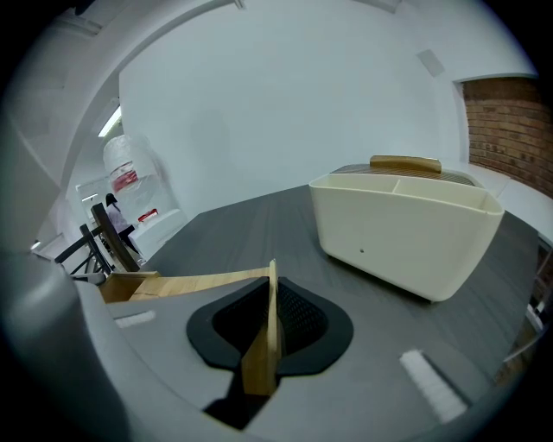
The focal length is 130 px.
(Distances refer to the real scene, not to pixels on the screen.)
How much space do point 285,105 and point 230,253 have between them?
63.3cm

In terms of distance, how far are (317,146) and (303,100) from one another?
224mm

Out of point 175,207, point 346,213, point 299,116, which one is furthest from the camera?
point 175,207

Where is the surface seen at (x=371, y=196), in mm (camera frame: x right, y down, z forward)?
(79, -18, 96)

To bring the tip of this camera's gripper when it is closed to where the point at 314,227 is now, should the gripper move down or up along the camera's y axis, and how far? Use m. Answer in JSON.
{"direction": "up", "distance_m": 0.030}

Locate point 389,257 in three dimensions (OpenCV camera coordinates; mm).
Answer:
(109, 39, 102)

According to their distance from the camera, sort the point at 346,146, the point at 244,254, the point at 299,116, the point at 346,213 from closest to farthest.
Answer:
the point at 346,213 → the point at 244,254 → the point at 299,116 → the point at 346,146

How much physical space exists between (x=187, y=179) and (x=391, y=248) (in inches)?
32.81

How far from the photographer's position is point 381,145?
1.749 ft

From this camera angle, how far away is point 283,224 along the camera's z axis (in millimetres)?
351

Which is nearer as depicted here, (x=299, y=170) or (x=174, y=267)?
(x=174, y=267)

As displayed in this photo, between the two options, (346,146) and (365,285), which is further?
(346,146)

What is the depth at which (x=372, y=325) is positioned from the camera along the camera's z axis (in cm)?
10.4

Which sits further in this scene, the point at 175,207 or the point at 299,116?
the point at 175,207

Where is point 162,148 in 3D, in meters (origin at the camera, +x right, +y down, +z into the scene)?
(-0.634, -0.389, 0.546)

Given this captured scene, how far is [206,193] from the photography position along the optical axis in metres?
0.67

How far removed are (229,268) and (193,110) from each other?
0.74m

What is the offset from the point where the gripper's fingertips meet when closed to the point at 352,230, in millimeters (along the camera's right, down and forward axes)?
(86, -40, 21)

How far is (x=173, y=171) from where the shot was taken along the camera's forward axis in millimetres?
608

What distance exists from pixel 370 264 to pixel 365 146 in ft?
2.24

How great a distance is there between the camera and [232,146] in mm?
566

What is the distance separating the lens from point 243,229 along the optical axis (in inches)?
15.21

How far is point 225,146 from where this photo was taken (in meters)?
0.57

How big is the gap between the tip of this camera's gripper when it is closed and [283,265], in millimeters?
118

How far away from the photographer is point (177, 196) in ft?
2.21

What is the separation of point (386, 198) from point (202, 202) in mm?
794

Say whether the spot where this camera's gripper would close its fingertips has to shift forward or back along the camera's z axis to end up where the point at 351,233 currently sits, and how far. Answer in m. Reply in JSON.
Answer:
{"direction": "forward", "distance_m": 0.023}
